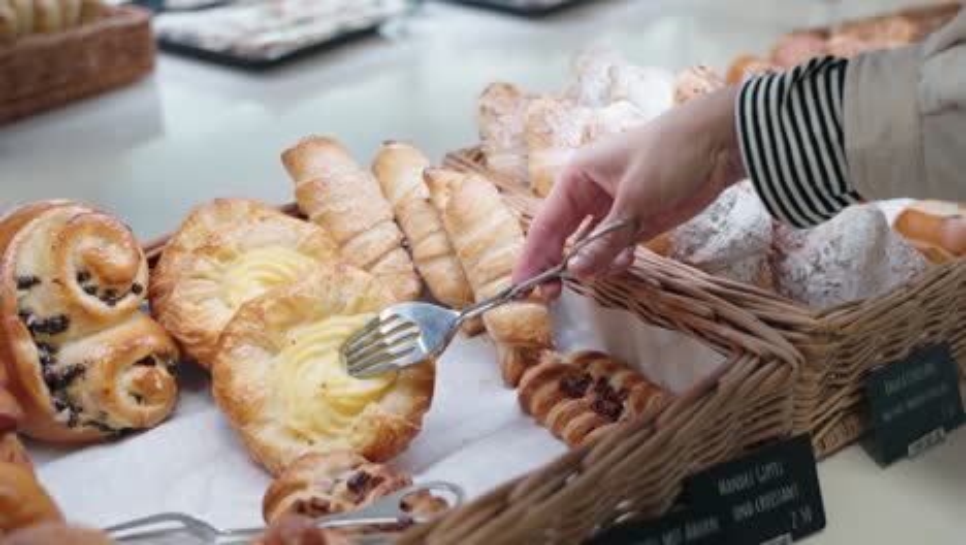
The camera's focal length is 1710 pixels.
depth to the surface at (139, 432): 98.0cm.
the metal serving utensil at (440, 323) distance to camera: 97.1cm.
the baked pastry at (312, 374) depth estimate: 94.5cm.
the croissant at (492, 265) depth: 102.5cm.
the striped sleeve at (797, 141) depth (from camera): 89.4cm.
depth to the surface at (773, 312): 94.3cm.
